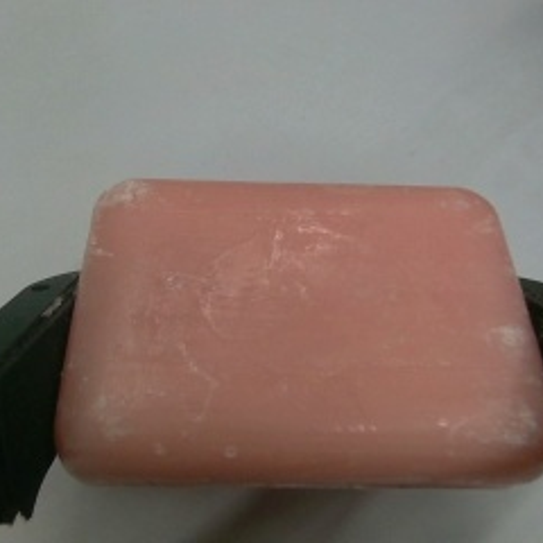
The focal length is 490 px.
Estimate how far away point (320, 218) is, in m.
0.08
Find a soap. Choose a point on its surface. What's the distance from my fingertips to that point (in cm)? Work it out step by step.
Where the fingertips would meet: pixel (284, 304), depth ~ 11.4 cm
Soap: pixel (304, 354), depth ~ 7.2 cm
Ahead = object depth - fingertip depth = 7.2 - 11.4 = -4.2 cm
Right of the fingertips ~ 0.0 cm
Down from the fingertips ~ 0.5 cm
Total distance = sqrt(ahead**2 + right**2 + down**2) = sqrt((-4.2)**2 + 0.0**2 + 0.5**2) = 4.2 cm
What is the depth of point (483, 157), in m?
0.16
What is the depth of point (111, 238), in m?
0.08
